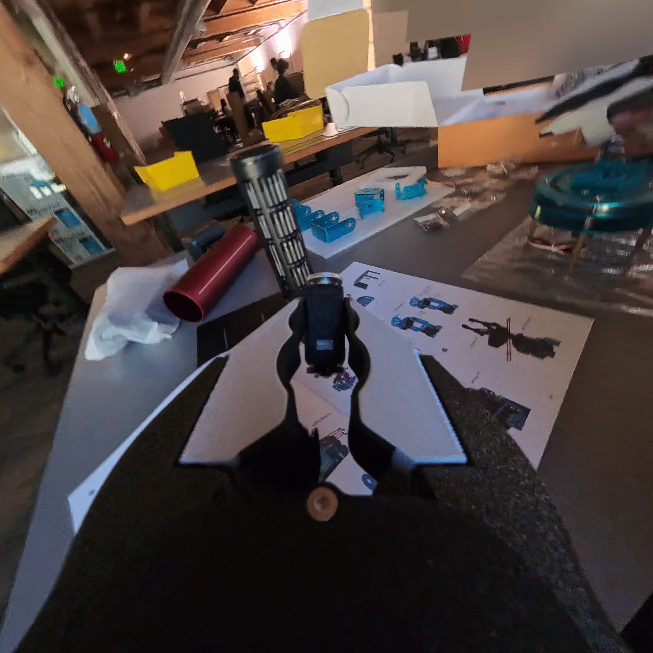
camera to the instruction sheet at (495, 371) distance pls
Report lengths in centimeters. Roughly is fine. 24
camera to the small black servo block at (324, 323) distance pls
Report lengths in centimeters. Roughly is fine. 14
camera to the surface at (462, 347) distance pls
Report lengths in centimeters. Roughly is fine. 27
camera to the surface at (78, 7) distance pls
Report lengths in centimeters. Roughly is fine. 461
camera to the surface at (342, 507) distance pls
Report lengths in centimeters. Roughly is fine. 5
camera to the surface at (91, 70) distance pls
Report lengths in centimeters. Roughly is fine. 483
